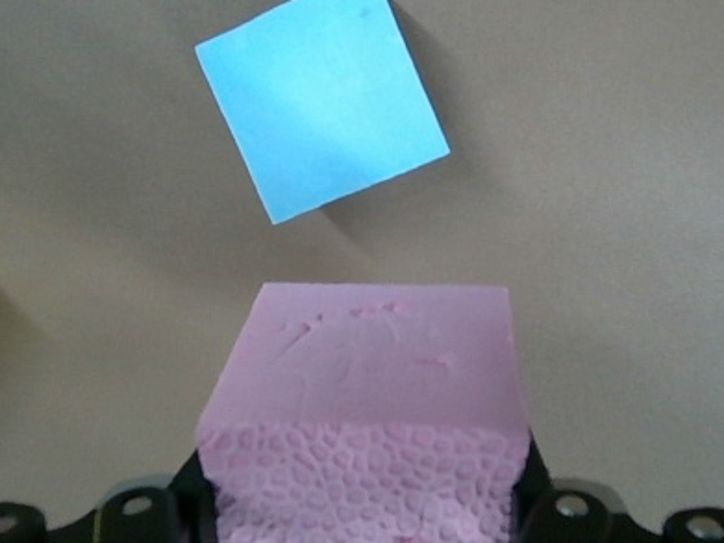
> What width must the gripper clear to close on the light blue block @ column 319, row 119?
Approx. 5.9 centimeters
> depth check: the light blue block @ column 319, row 119 vs the pink block @ column 358, row 467, which is farther
The light blue block
> How far from the pink block @ column 358, row 467 is the light blue block @ column 319, row 119?
Approx. 12.0 centimeters
